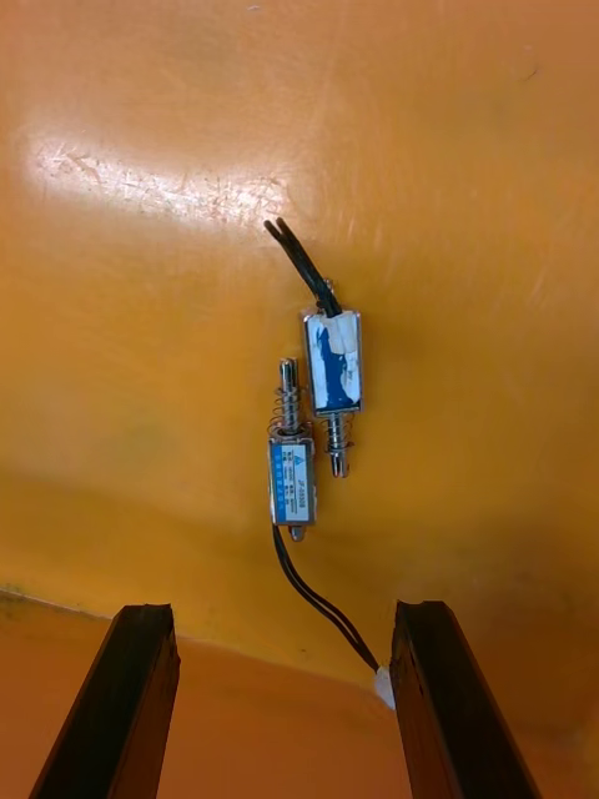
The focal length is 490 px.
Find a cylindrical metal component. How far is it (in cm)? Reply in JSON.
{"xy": [290, 387], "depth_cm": 14.9}
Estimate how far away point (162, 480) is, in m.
0.170
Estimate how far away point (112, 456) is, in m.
0.169
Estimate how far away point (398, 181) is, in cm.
13.9
